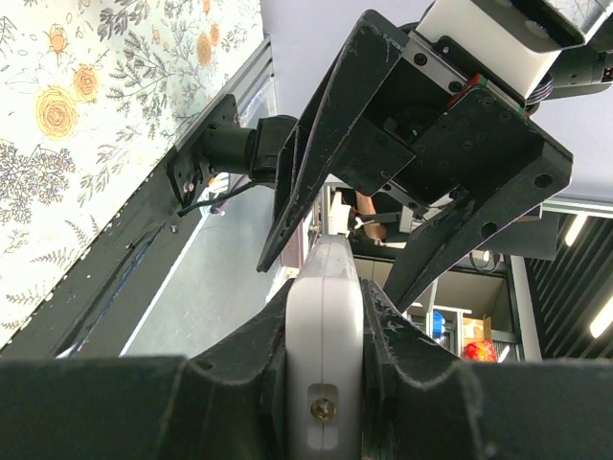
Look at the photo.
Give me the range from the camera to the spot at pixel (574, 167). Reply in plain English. About 797 mm from the camera.
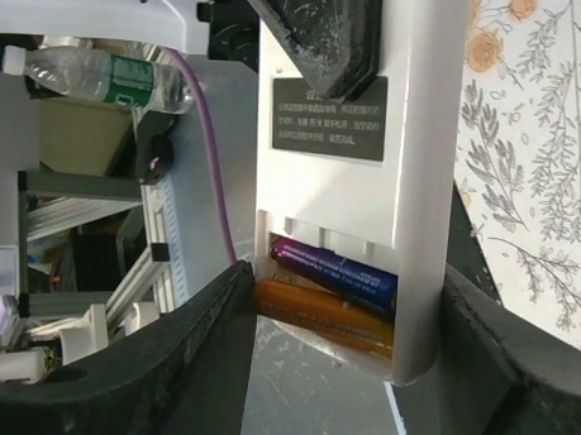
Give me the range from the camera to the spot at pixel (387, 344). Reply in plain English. About 114 mm from the camera.
